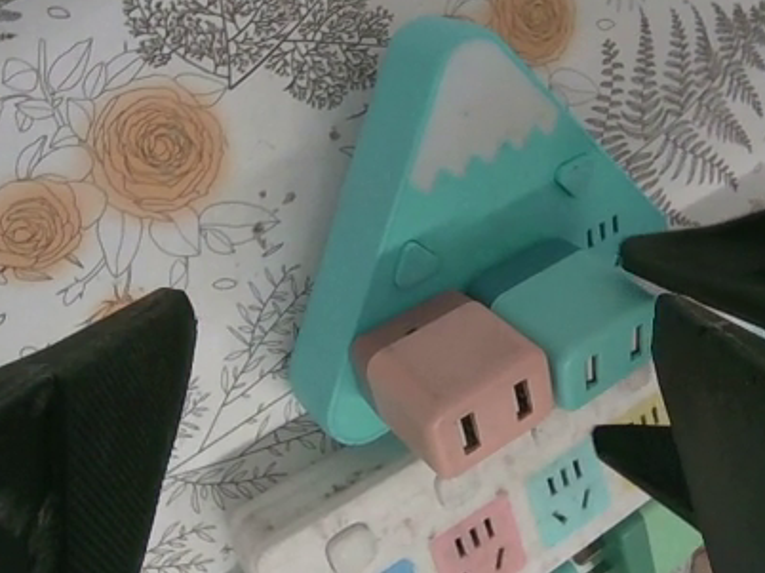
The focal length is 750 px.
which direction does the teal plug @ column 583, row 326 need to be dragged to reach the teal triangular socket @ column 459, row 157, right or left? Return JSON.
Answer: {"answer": "left"}
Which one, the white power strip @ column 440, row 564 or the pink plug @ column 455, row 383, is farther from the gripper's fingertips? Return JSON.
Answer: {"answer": "white power strip"}
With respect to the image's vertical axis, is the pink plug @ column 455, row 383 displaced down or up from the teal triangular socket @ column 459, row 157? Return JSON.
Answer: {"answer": "down"}
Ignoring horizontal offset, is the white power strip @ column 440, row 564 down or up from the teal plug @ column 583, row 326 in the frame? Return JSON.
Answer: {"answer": "down"}
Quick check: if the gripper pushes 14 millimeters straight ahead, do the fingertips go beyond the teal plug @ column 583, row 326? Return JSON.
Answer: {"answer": false}
